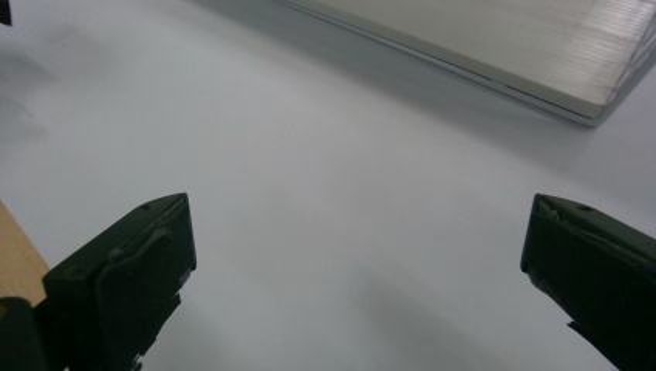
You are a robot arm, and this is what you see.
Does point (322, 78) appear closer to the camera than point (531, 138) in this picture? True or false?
False.
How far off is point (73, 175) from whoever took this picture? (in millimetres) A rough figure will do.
Approximately 210 millimetres.
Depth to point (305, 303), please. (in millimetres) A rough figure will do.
Approximately 154 millimetres.
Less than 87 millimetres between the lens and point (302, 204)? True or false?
False.
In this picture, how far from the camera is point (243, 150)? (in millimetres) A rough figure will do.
Approximately 208 millimetres.
